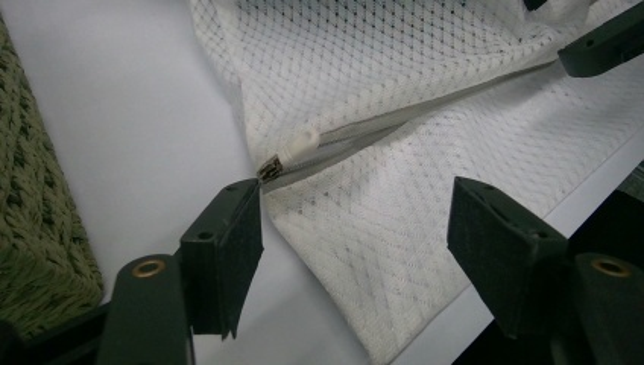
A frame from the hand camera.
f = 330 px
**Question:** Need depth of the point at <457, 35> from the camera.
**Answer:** 19.2 cm.

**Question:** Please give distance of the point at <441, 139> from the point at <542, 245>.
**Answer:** 11.3 cm.

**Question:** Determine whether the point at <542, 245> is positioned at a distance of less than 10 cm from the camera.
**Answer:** Yes.

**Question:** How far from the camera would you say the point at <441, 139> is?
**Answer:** 17.0 cm.

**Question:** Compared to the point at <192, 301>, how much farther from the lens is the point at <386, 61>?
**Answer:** 13.0 cm.

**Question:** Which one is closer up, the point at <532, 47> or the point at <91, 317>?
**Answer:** The point at <91, 317>.

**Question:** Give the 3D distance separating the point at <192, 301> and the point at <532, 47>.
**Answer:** 20.2 cm.

